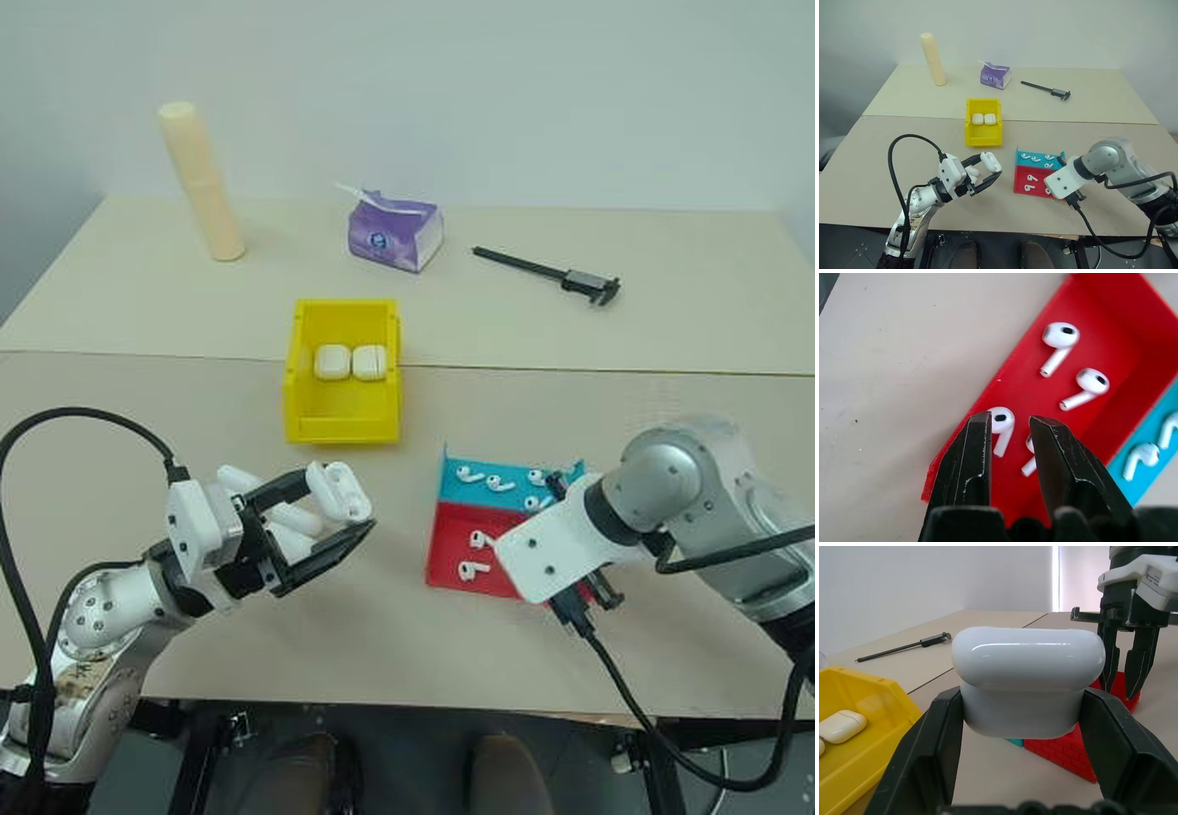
i need the depth for the earbuds near 1002,421
A: 9 centimetres B: 13 centimetres
B
quick q: the point at 1081,375 under 32 centimetres from the cam?
A: No B: Yes
B
Report the depth value at the point at 902,506.
A: 7 centimetres B: 13 centimetres
B
